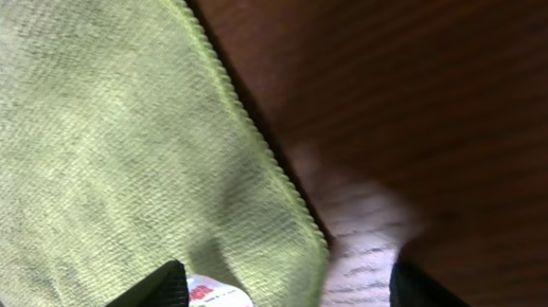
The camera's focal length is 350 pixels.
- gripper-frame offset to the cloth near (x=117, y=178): left by 6.4 cm, up by 1.1 cm and forward by 4.3 cm
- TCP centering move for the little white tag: left by 2.5 cm and down by 2.3 cm
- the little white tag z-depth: 12.3 cm
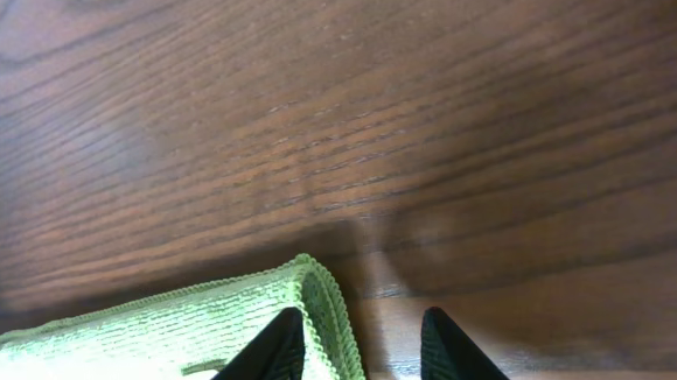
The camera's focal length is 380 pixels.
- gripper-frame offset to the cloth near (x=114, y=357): left by 8.6 cm, down by 3.5 cm and forward by 2.5 cm
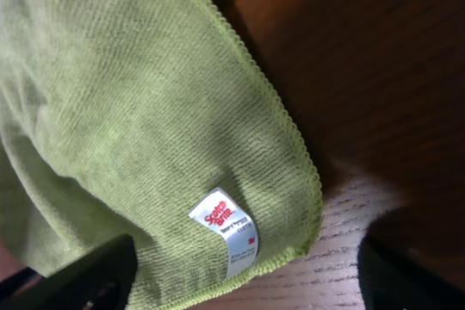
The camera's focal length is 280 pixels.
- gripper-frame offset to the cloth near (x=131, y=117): left by 5.6 cm, up by 3.0 cm and forward by 6.0 cm
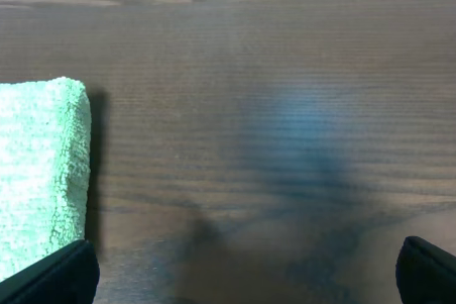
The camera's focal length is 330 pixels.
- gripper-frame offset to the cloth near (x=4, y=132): left by 12.2 cm, up by 0.1 cm and forward by 8.1 cm
